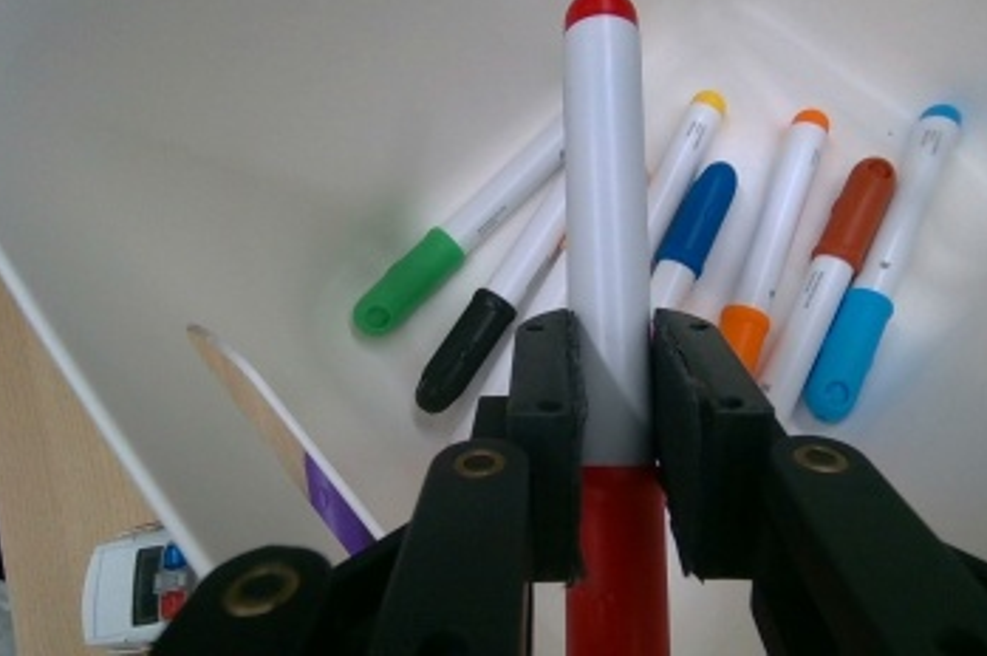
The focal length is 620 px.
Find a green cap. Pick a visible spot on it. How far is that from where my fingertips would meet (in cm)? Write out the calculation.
Where the fingertips would meet: at (607, 353), depth ≈ 11.2 cm
Green cap: at (417, 275), depth ≈ 22.7 cm
Ahead = object depth − fingertip depth = 22.7 − 11.2 = 11.5 cm
Right of the fingertips ≈ -6.1 cm
Down from the fingertips ≈ -2.2 cm
Distance = √(ahead² + right² + down²) = √(11.5² + (-6.1)² + (-2.2)²) = 13.2 cm
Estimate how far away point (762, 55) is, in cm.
26.6
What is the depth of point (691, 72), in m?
0.267
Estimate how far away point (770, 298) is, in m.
0.222
